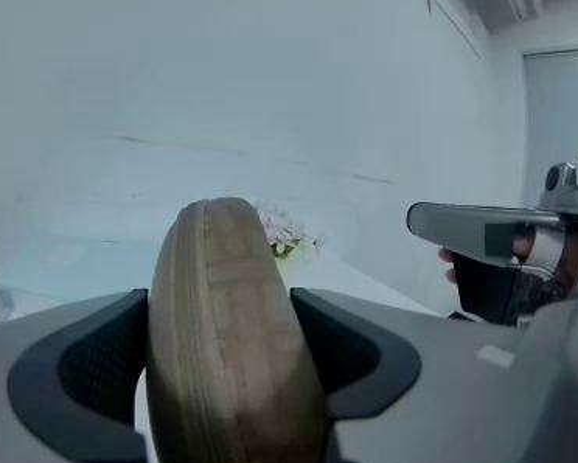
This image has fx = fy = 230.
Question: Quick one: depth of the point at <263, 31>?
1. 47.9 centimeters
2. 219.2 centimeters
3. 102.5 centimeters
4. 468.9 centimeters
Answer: 1.

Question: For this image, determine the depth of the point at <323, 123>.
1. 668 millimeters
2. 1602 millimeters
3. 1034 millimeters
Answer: 1.

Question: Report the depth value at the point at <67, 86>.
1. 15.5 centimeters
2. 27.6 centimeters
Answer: 2.

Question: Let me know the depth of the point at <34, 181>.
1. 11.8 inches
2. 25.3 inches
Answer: 1.

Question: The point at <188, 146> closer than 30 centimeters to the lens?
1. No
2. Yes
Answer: 1.

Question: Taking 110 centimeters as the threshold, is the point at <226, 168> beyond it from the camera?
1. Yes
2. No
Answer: 2.

